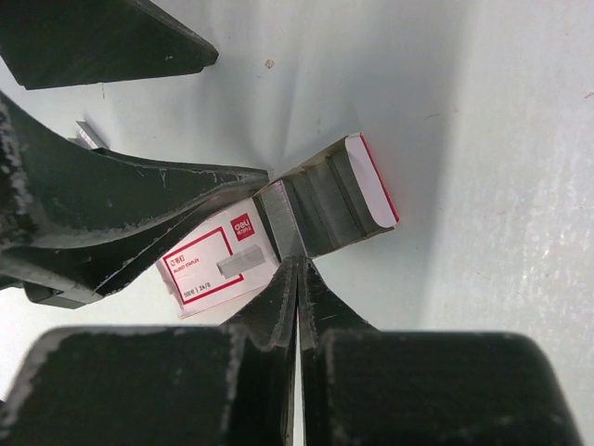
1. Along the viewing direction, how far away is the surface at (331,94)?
~15.1 centimeters
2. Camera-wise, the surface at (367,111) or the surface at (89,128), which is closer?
The surface at (367,111)
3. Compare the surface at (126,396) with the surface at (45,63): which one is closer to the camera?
The surface at (126,396)
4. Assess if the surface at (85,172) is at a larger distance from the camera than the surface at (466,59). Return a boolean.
False
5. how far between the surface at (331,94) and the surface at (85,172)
~10.7 centimeters
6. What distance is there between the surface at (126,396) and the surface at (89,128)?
~22.2 centimeters
